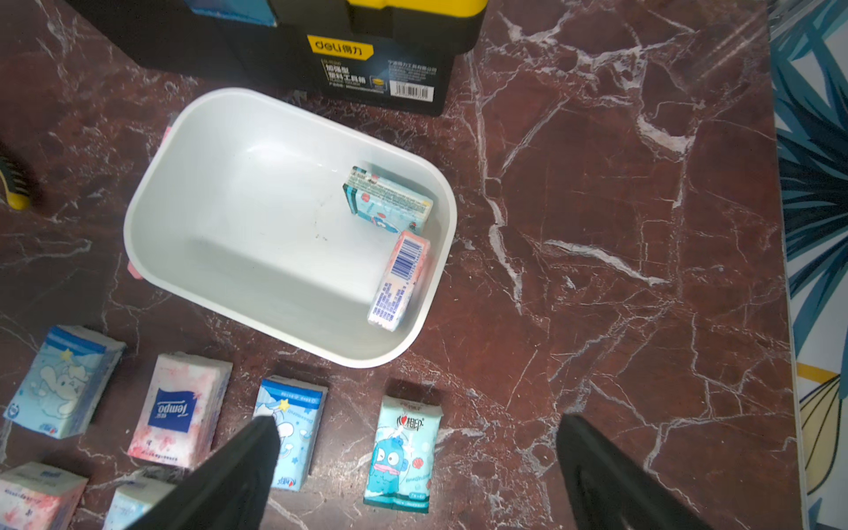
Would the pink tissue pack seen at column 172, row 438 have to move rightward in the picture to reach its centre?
Yes.
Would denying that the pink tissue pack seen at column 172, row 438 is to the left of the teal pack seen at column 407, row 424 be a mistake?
Yes.
